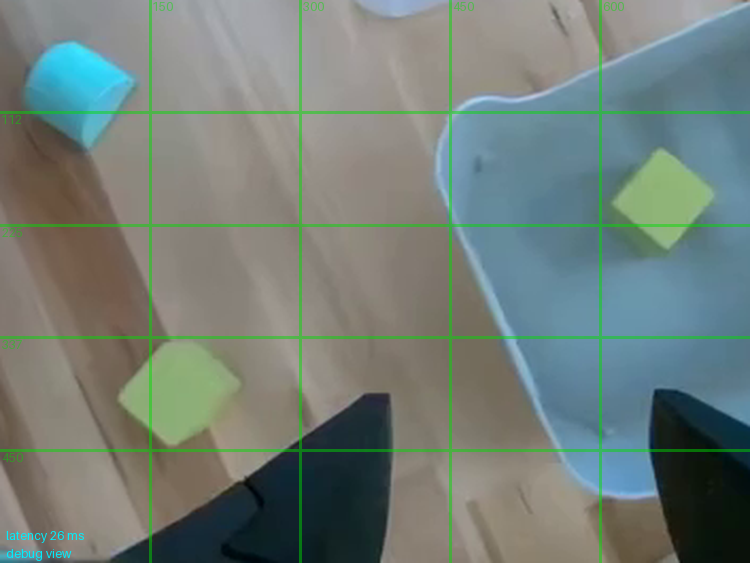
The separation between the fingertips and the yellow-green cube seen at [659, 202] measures 18.6 cm.
